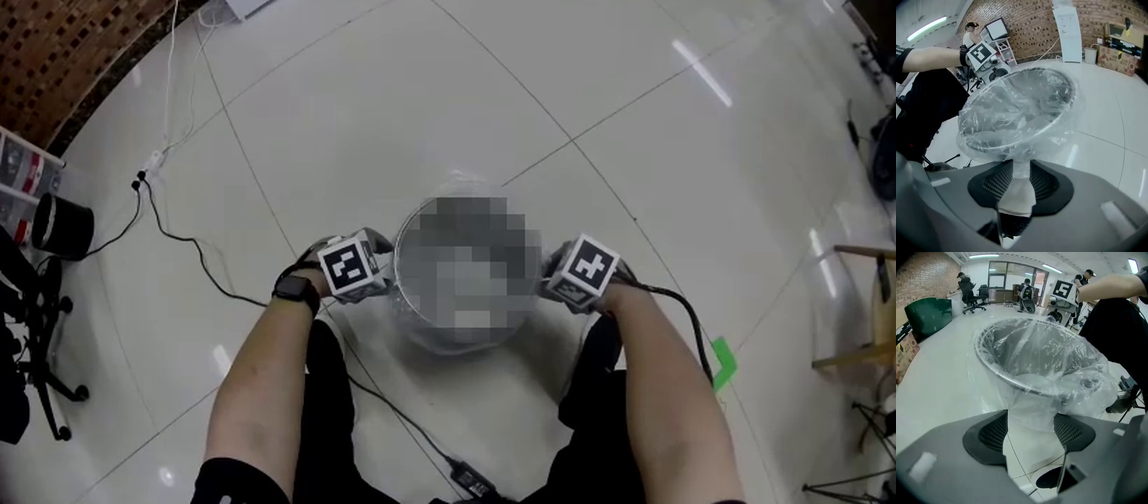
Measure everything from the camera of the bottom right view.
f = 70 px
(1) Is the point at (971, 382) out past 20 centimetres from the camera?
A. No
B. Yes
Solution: B.
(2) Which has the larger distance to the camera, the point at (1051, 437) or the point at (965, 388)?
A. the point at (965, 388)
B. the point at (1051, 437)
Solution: A.
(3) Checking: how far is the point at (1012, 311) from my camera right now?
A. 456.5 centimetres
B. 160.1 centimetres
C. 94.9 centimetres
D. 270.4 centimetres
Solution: B.
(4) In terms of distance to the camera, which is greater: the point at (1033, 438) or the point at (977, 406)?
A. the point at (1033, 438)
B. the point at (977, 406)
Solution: B.
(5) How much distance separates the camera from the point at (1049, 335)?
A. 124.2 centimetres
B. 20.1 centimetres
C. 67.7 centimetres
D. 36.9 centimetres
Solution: B.
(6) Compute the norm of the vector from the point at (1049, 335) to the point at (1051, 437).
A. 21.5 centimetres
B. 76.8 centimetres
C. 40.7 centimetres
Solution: C.
